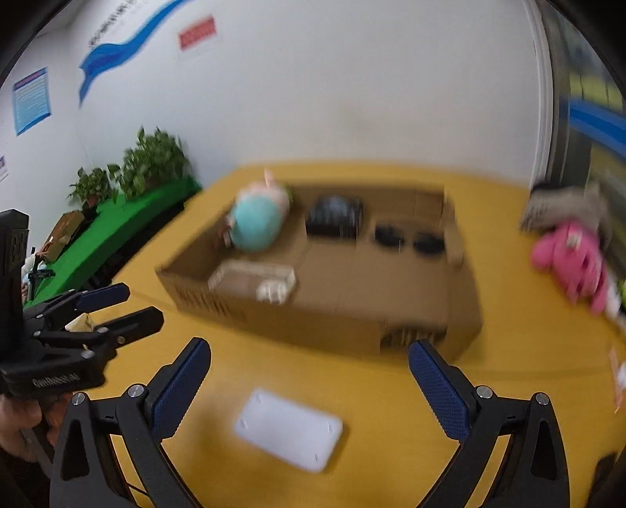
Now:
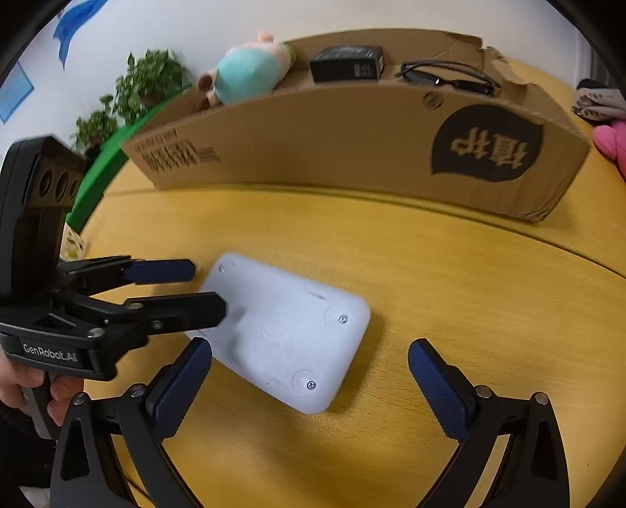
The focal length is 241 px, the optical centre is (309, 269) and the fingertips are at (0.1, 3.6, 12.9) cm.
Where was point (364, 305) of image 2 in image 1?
[341, 424]
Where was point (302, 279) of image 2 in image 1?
[302, 404]
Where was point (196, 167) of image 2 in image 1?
[225, 318]
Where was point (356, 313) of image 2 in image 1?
[337, 428]
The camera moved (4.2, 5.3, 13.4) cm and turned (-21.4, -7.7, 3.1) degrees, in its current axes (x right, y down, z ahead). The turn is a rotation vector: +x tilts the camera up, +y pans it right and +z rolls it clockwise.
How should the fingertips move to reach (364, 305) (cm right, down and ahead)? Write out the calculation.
Match in image 1: (341, 424)
Lens distortion: too large to triangulate
Depth ~ 11.8 cm
Right of the camera = (x - centre x) * depth / focal length = (364 - 309) * 11.8 / 241 = 2.7 cm
Down from the camera = (y - centre y) * depth / focal length = (305 - 269) * 11.8 / 241 = 1.8 cm
Offset = (right, down, depth) - fingertips = (2.7, 1.8, 11.8) - (0.1, 3.6, 12.9) = (2.6, -1.8, -1.1) cm
Between the fingers? no
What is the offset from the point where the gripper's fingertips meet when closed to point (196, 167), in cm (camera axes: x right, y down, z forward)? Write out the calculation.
Match in image 1: (225, 318)
Lens distortion: too large to triangulate
Depth ~ 22.4 cm
Right of the camera ~ -12.3 cm
Down from the camera ~ -11.1 cm
Offset = (right, down, depth) - fingertips = (-12.3, -11.1, 22.4) - (0.1, 3.6, 12.9) = (-12.4, -14.7, 9.5) cm
Between the fingers? no
